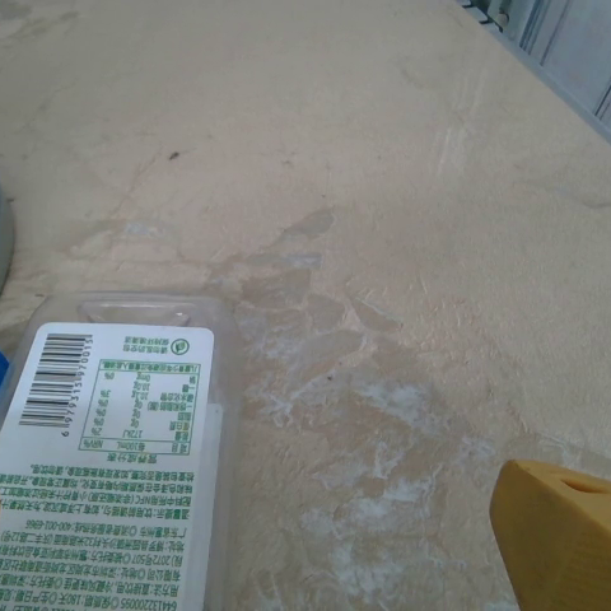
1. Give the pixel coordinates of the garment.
No garment visible
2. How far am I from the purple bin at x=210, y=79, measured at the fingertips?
Not in frame
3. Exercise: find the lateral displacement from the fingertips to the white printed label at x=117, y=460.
Left by 3.1 centimeters
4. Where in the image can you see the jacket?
Jacket not found
